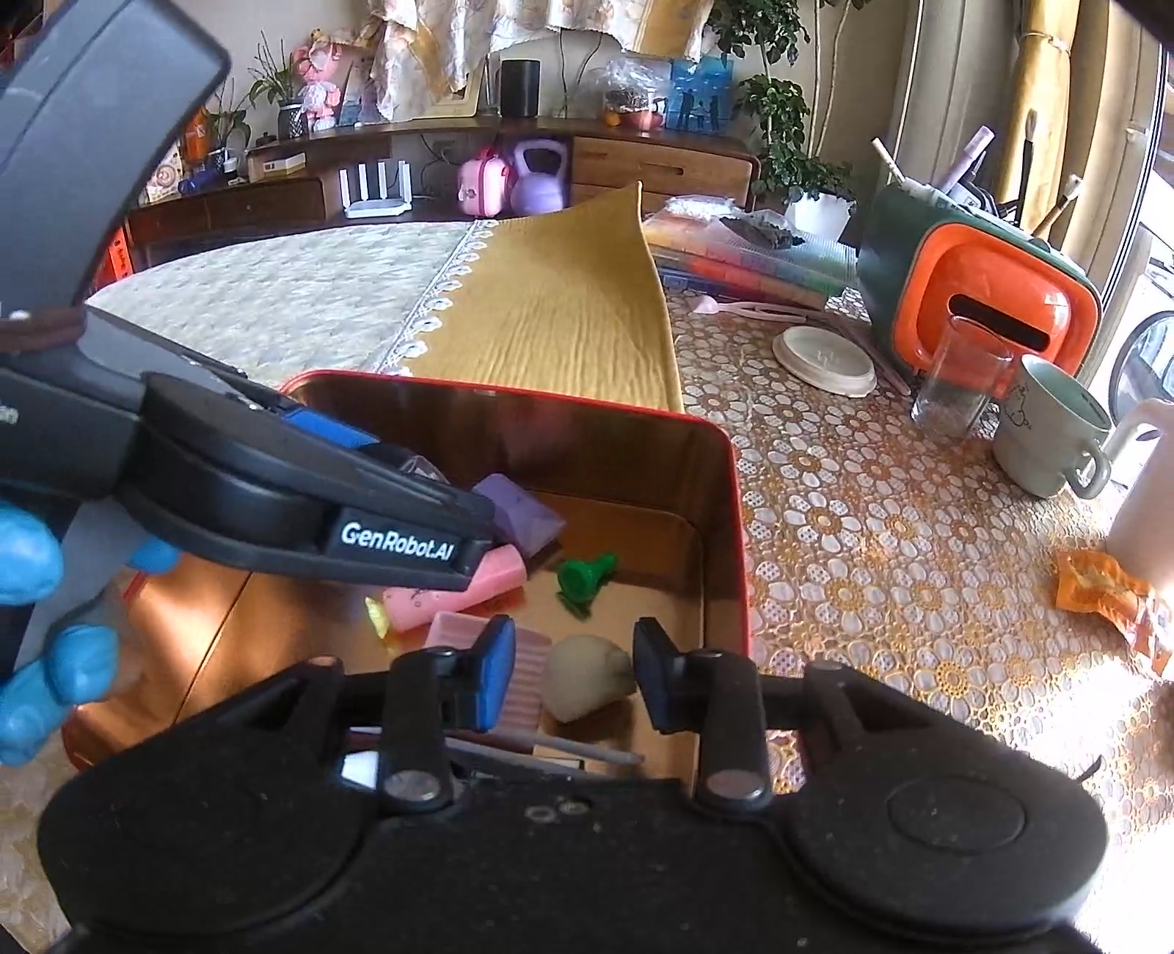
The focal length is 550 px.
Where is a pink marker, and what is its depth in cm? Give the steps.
Location: (499, 574)
Opposite edges: (387, 613), (524, 562)
Size in the image = √((524 − 387)² + (613 − 562)²) = 146 px
Physical size ≈ 5.2 cm
Distance = focal length × physical size / size in the image = 550 × 5.2 / 146 = 19.6 cm
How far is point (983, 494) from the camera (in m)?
0.278
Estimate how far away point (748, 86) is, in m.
1.244
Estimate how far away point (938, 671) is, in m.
0.193
